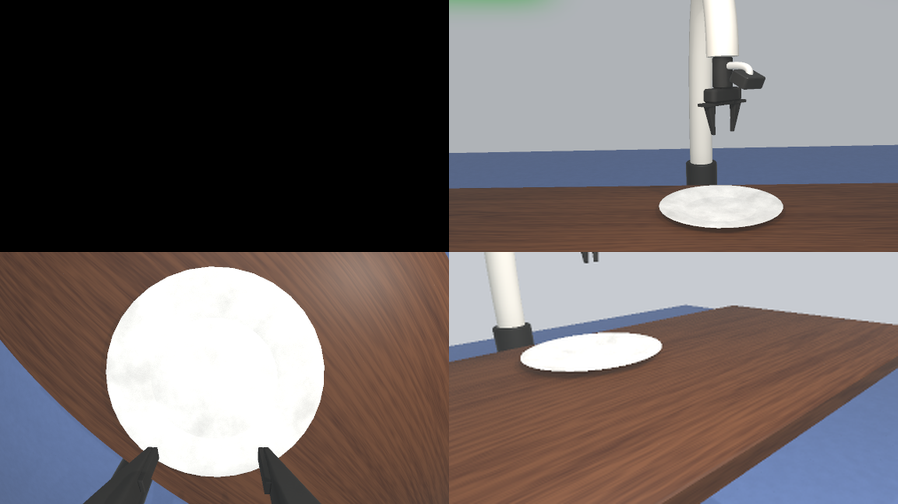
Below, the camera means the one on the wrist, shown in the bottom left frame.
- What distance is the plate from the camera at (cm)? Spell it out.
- Twenty-seven centimetres.
